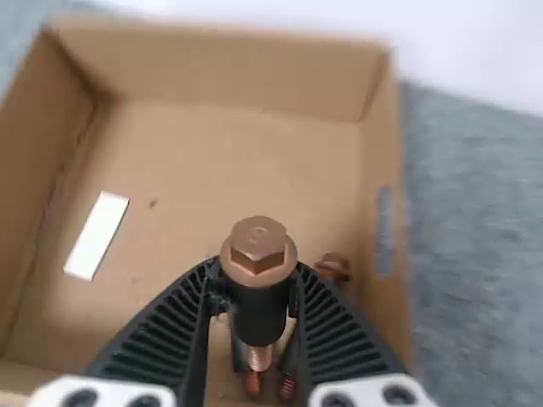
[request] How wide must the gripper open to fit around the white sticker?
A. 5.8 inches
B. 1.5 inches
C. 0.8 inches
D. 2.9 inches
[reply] C. 0.8 inches
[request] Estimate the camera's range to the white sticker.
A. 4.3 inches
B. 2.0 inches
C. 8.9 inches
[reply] C. 8.9 inches
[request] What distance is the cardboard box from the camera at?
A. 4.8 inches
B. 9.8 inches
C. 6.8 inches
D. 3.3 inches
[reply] B. 9.8 inches
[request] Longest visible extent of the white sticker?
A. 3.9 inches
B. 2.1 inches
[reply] B. 2.1 inches
